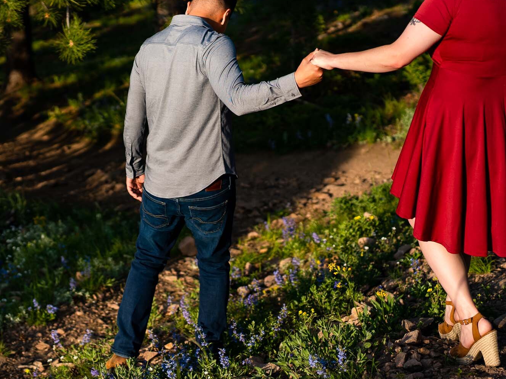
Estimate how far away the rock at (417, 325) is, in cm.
368.4
